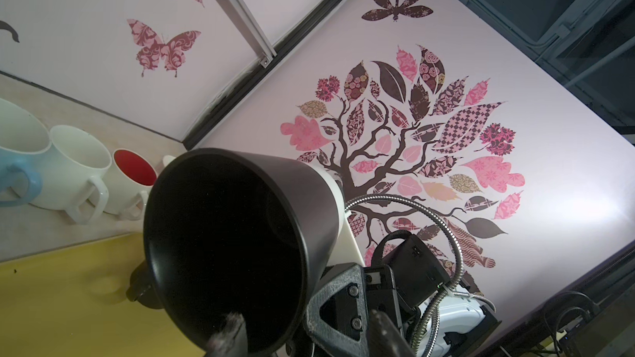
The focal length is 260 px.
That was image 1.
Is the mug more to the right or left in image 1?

left

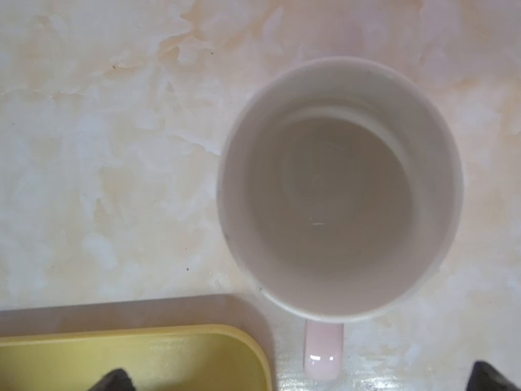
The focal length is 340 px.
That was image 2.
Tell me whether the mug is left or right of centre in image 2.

right

